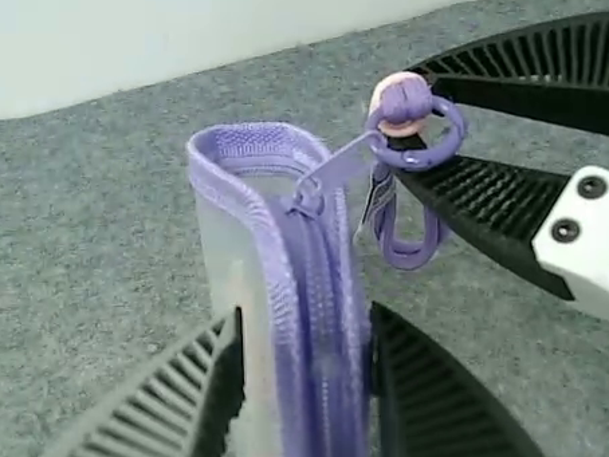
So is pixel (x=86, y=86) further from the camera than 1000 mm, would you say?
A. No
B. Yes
A. No
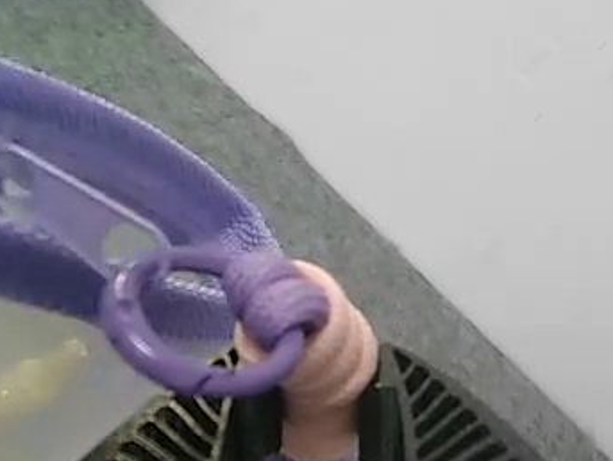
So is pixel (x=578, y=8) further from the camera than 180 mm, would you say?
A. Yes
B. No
A. Yes
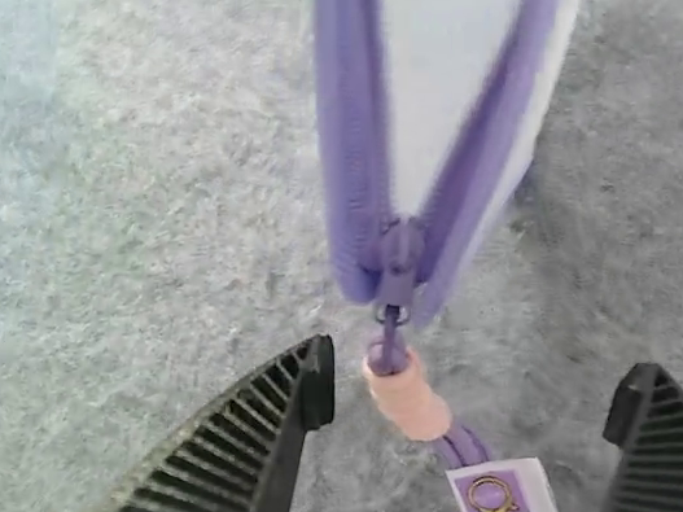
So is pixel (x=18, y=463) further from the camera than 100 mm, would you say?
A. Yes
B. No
A. Yes
